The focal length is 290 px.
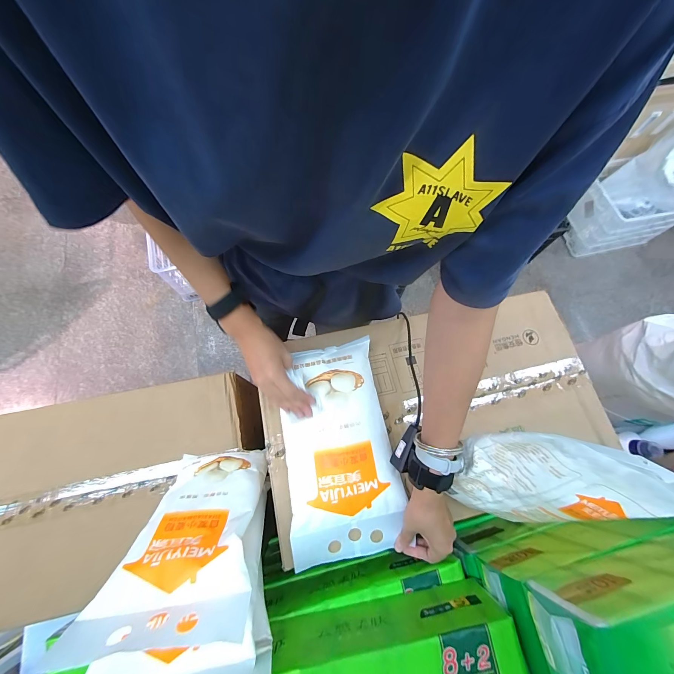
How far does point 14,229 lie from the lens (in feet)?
4.660

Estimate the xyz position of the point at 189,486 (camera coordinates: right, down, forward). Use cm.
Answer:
(-23.8, 24.2, 47.2)

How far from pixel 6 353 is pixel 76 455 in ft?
3.849

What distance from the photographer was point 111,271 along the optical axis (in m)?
1.416

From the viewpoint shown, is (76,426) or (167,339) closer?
(76,426)

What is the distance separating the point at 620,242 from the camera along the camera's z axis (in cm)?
147.8

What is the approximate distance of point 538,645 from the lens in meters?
0.303

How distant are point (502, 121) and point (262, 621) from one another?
543 millimetres

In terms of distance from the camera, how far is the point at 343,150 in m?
0.186

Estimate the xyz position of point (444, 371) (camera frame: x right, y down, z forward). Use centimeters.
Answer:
(12.1, 3.9, 32.9)

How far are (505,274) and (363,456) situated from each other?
0.314 metres

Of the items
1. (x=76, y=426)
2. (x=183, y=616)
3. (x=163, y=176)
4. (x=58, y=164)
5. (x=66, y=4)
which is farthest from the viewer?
(x=76, y=426)

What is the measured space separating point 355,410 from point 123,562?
1.137 ft

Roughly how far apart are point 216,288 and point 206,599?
0.364 metres

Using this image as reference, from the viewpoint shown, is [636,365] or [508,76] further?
[636,365]

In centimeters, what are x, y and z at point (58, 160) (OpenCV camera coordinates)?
(-21.8, -13.8, 22.8)

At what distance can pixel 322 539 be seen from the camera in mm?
426

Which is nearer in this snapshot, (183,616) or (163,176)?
(163,176)

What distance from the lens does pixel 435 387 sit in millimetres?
340

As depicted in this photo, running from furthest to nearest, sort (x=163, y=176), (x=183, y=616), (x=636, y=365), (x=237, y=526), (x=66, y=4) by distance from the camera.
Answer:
1. (x=636, y=365)
2. (x=237, y=526)
3. (x=183, y=616)
4. (x=163, y=176)
5. (x=66, y=4)

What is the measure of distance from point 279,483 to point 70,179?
0.437 metres

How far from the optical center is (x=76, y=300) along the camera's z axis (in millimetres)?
1365

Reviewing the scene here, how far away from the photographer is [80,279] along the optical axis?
1.394 meters
